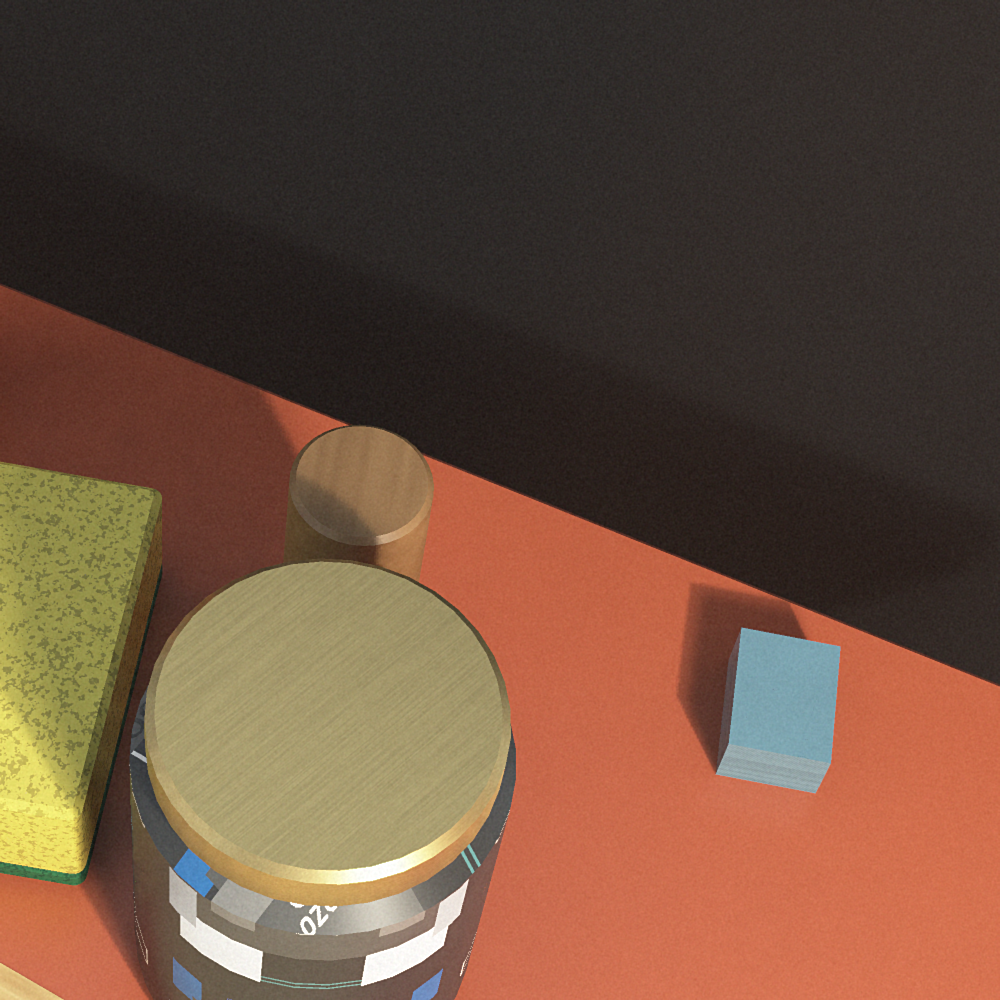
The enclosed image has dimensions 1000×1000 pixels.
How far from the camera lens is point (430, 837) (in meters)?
0.479

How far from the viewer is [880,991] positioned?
23.59 inches

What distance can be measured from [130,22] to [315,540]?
0.365 m

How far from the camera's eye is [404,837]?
0.479m

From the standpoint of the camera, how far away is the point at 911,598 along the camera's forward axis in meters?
0.949

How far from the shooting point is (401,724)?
0.492 m

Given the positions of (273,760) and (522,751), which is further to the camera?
(522,751)

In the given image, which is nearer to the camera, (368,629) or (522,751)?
(368,629)

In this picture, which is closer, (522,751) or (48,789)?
(48,789)

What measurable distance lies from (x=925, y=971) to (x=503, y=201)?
35.6 cm

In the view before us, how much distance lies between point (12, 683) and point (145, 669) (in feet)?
0.187

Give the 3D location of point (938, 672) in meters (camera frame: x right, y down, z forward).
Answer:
(0.120, 0.047, 0.652)

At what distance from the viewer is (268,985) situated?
0.512 m

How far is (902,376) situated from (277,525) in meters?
0.286

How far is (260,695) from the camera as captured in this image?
1.615ft

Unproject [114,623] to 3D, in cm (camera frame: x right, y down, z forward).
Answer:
(-9.5, 3.0, 58.5)

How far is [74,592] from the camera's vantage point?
1.931 feet
